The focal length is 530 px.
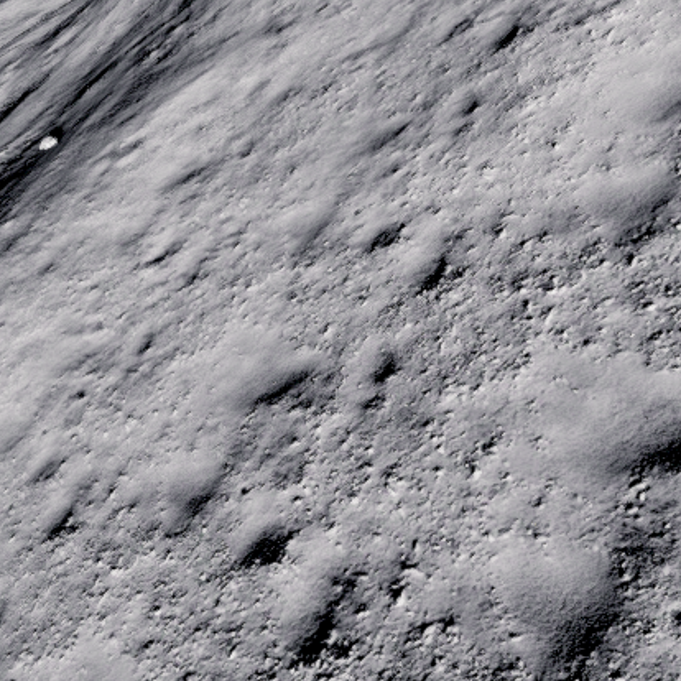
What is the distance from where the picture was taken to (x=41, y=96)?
2060cm

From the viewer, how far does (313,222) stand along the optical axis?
793cm

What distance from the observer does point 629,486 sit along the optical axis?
4.37 meters

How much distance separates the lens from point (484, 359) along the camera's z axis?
218 inches

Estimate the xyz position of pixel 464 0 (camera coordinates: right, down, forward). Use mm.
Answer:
(2008, -5535, 9138)

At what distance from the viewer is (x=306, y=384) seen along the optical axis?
635 cm

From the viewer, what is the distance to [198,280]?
8.42 metres

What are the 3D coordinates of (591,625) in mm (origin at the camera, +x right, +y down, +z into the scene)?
(1887, 2165, 3945)

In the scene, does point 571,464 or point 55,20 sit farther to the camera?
point 55,20

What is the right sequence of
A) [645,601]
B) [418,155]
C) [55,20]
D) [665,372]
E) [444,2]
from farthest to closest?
[55,20]
[444,2]
[418,155]
[665,372]
[645,601]

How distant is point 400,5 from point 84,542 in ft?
33.7

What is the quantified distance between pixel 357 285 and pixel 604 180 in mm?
2995

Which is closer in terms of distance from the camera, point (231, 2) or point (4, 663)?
point (4, 663)

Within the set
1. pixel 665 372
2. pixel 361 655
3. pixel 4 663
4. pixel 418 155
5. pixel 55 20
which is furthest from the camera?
pixel 55 20

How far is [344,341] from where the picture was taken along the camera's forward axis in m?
6.46

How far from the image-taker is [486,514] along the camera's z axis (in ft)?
15.4

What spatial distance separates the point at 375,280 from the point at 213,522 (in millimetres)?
3536

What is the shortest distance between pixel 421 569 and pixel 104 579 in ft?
12.7

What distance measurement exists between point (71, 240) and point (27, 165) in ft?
22.0

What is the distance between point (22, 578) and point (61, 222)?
25.4ft

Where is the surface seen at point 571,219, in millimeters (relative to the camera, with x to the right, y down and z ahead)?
(2522, -1305, 6022)

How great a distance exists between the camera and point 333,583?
193 inches
